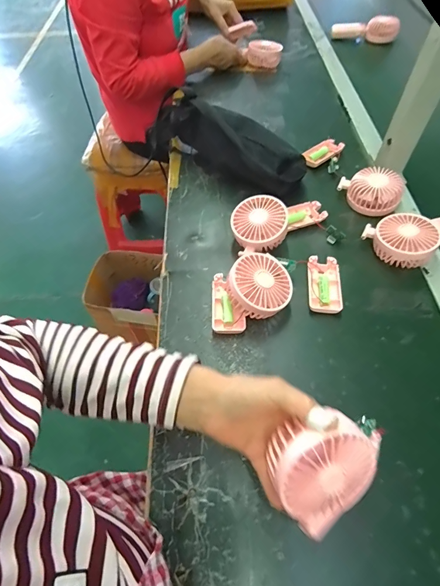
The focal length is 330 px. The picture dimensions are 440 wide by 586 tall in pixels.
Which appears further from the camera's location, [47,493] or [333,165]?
[333,165]

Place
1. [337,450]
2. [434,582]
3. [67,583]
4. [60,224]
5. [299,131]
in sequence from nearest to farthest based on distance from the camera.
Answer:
[67,583]
[337,450]
[434,582]
[299,131]
[60,224]

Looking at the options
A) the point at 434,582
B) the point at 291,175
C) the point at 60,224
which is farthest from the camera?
the point at 60,224

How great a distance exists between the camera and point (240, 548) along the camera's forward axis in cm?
33.4

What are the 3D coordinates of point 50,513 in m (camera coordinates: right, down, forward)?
(-0.096, 0.125, 0.188)

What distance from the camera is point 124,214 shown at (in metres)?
1.515

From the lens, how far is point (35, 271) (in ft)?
5.064

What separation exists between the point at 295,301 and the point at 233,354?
12.5cm

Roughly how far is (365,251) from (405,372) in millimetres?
204

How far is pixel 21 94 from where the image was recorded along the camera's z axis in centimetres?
224.4

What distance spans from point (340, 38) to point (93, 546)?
1243 millimetres

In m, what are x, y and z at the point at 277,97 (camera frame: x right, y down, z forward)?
(0.141, -0.476, 0.810)

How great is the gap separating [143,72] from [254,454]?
2.641 feet

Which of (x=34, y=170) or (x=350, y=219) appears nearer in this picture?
(x=350, y=219)

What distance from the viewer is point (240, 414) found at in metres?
0.290

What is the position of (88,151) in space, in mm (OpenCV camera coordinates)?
(-403, -435, 1017)

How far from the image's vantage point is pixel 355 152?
26.58 inches

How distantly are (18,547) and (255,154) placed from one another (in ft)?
1.915

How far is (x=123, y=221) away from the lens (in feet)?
5.015

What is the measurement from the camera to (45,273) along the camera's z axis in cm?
154.8

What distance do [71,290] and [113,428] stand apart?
0.738 metres

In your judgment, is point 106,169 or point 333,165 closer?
point 333,165

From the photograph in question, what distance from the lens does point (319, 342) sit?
45.4 centimetres
